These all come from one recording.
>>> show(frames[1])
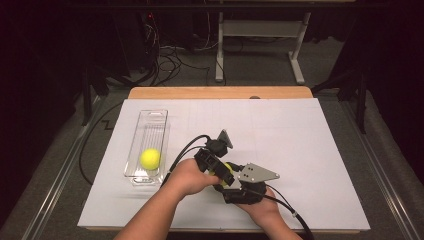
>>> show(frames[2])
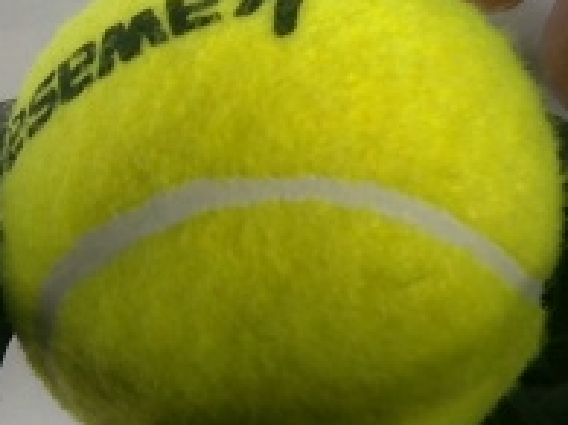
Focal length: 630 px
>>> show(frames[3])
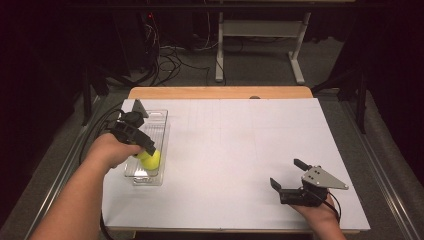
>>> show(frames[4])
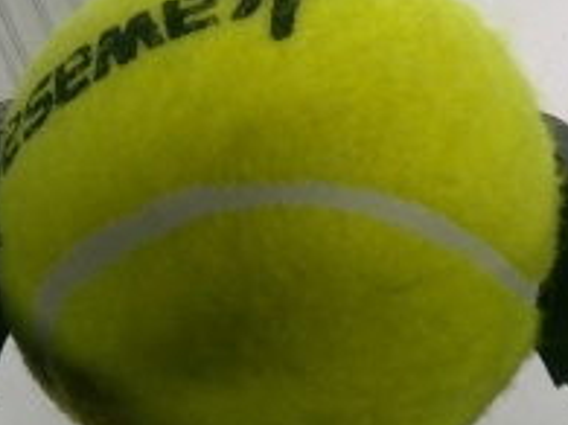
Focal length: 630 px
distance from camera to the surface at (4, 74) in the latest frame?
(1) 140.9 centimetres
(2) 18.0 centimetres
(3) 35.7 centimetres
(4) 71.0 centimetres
2
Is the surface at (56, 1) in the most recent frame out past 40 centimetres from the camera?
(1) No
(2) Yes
1
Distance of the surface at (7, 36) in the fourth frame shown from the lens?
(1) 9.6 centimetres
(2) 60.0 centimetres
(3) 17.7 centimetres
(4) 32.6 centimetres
3
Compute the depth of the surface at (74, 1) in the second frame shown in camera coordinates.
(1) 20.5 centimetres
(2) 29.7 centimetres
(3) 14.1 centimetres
3
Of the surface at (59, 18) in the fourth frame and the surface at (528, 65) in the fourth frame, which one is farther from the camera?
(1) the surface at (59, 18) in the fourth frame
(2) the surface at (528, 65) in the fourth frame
2
